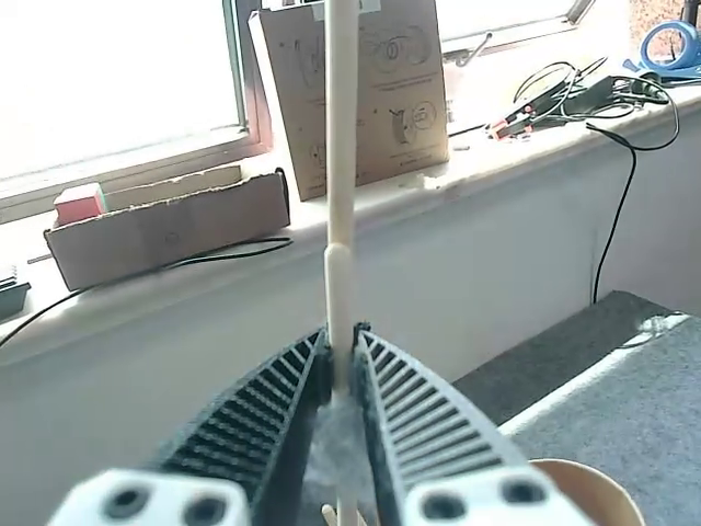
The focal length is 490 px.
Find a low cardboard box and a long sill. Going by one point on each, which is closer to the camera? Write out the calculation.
Low cardboard box: at (165, 225), depth: about 38.5 cm
Long sill: at (526, 136), depth: about 61.3 cm
Comparison: 38.5 < 61.3
Answer: low cardboard box
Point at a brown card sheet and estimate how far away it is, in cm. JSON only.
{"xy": [372, 99], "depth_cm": 49.9}
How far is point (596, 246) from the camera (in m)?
0.694
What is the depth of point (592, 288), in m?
0.714
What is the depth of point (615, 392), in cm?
55.5
